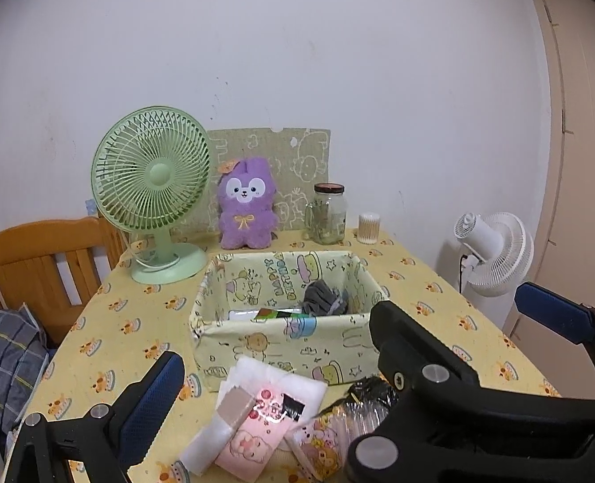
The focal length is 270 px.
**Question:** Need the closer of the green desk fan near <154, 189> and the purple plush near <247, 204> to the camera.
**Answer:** the green desk fan

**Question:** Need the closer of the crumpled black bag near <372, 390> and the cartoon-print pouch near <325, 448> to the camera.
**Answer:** the cartoon-print pouch

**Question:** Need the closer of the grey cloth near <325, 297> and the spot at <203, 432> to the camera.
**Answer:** the spot at <203, 432>

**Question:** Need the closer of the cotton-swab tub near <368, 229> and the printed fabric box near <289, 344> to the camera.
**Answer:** the printed fabric box

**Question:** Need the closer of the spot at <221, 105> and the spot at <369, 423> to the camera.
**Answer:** the spot at <369, 423>

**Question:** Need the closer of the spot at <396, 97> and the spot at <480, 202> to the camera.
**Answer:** the spot at <396, 97>

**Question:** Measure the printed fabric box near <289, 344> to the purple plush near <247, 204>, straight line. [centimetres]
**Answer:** roughly 42.4 cm

